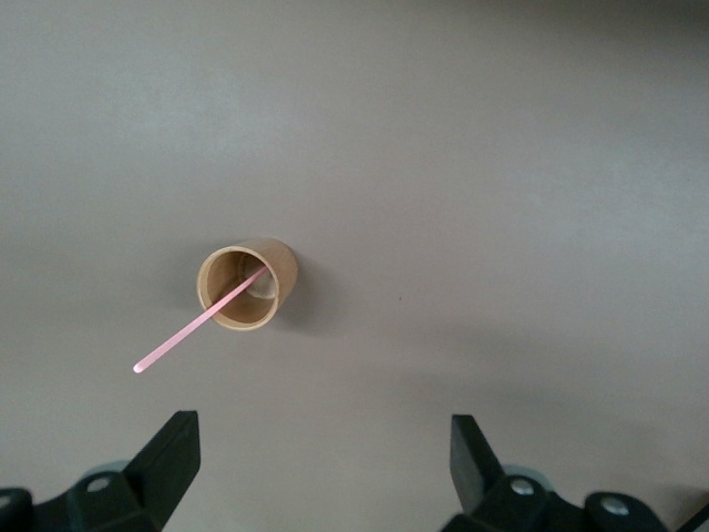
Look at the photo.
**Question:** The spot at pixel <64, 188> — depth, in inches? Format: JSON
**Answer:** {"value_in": 20.5}

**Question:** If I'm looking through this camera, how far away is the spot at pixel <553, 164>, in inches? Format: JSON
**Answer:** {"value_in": 20.3}

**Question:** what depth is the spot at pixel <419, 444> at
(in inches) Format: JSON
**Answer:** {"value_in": 22.5}

